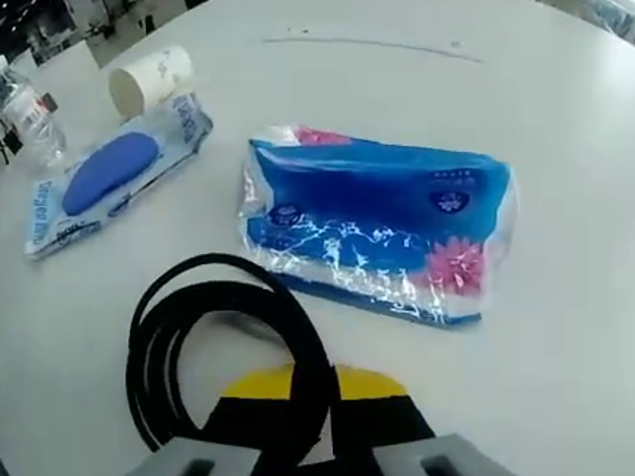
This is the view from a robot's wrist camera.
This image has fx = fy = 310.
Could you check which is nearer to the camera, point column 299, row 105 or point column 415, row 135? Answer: Point column 415, row 135
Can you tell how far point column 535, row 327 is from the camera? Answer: 119 millimetres
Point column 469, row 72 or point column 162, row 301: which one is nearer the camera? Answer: Point column 162, row 301
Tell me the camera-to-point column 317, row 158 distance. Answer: 146 millimetres
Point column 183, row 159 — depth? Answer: 214 millimetres
